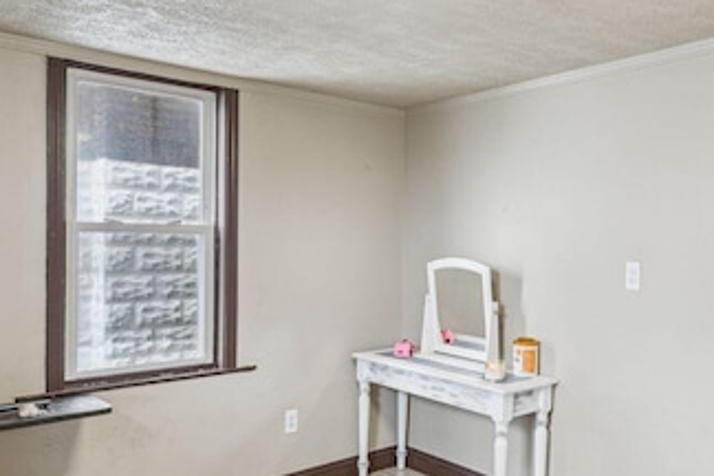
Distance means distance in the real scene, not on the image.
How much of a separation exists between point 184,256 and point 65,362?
72cm

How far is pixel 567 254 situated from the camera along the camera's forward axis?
10.5 feet

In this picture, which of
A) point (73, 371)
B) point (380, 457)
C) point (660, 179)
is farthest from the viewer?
point (380, 457)

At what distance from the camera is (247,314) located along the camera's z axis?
372cm

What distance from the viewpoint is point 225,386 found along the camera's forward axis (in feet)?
12.0

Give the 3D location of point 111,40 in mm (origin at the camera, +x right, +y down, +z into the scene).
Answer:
(-982, -814, 3089)

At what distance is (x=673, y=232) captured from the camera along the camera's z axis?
2707mm

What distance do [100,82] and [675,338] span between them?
2825 millimetres

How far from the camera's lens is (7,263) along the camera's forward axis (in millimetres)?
3132

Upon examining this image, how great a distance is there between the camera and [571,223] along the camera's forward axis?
10.4ft

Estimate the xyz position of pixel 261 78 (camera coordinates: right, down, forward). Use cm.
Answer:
(-45, -81, 362)

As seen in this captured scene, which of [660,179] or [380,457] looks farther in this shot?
[380,457]

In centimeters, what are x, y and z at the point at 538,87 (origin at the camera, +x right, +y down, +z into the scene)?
(92, -76, 334)

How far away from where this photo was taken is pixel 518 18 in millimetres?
2421

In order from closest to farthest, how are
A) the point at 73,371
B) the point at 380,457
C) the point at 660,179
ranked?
the point at 660,179 < the point at 73,371 < the point at 380,457

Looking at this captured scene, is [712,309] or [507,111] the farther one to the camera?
[507,111]

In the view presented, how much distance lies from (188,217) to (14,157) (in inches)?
31.1

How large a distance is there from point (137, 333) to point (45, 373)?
0.45 meters

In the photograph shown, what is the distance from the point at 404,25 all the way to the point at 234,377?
2.03 m

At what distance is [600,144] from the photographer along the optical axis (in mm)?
3034

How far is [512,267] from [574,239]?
44 cm

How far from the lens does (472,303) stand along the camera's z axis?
3784mm

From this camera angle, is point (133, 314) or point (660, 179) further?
point (133, 314)
